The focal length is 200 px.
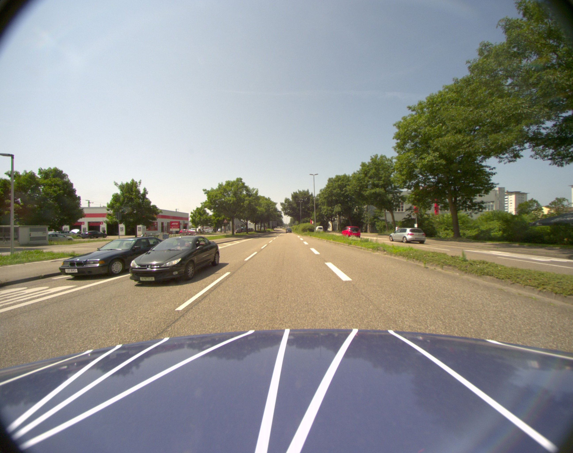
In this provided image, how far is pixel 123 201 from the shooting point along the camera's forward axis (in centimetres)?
2690

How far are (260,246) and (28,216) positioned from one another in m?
26.4

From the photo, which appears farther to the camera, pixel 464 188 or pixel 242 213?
pixel 242 213

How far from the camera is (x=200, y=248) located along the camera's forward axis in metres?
8.32

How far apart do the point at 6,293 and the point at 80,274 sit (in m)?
1.70

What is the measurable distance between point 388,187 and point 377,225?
22017mm

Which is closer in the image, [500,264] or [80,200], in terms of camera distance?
[500,264]

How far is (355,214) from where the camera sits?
54100 mm

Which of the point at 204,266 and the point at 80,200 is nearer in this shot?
the point at 204,266

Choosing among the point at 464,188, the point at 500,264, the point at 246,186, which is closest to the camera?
the point at 500,264

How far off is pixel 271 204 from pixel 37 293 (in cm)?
5264

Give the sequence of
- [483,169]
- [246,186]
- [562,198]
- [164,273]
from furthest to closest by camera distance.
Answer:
1. [562,198]
2. [246,186]
3. [483,169]
4. [164,273]

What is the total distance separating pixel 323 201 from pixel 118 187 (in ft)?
159

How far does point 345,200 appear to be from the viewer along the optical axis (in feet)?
188

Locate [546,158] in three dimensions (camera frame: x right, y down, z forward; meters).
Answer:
(18.55, -5.04, 14.41)

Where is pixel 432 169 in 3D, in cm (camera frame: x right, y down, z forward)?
(1573, -644, 2178)

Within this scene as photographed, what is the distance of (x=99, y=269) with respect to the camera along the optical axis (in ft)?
22.8

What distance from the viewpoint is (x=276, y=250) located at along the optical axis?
581 inches

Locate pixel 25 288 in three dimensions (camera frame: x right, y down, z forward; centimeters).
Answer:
(-860, 196, 661)

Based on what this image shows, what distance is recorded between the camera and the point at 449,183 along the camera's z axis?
2112cm

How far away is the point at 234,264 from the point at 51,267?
8361 millimetres

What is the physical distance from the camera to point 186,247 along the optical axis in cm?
834

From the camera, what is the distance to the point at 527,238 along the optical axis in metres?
20.6
